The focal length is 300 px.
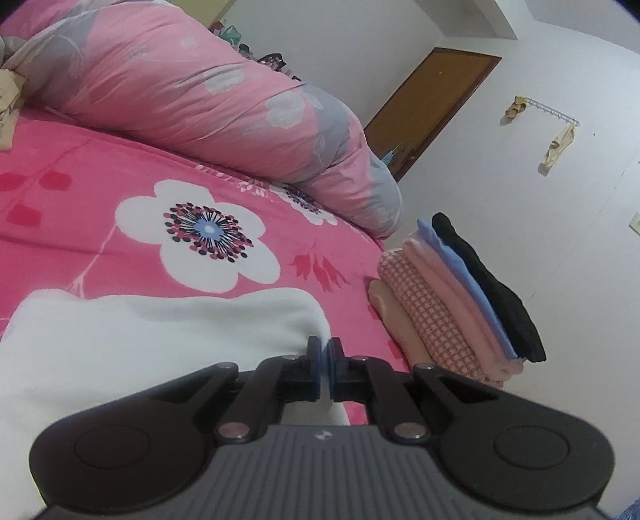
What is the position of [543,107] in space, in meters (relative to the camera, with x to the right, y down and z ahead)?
(1.306, -0.966, 1.191)

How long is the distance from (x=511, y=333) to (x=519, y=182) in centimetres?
135.6

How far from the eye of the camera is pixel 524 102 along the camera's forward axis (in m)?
1.29

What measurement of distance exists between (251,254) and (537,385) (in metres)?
1.25

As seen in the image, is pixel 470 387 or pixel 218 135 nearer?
pixel 470 387

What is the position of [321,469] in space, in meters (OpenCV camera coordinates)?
(0.000, 0.039, 0.049)

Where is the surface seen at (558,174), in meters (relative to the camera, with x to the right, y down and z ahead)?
(1.187, -0.485, 1.083)

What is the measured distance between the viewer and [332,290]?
0.49 metres

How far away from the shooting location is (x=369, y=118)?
2527 millimetres

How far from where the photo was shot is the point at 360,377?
99 mm

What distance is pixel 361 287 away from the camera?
577 millimetres

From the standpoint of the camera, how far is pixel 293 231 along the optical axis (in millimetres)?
561

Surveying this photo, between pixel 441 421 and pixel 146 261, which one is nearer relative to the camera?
pixel 441 421

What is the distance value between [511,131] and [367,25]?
1.58 m

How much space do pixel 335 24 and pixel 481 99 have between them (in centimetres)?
135.1

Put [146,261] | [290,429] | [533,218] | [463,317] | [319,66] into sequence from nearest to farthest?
[290,429] < [146,261] < [463,317] < [533,218] < [319,66]

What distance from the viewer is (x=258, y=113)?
50.6 cm

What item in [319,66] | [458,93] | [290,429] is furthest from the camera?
[319,66]

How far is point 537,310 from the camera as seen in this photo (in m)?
1.05

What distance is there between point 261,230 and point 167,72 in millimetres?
322

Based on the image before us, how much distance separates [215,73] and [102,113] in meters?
0.21

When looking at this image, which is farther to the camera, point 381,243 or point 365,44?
point 365,44

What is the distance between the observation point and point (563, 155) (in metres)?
1.07
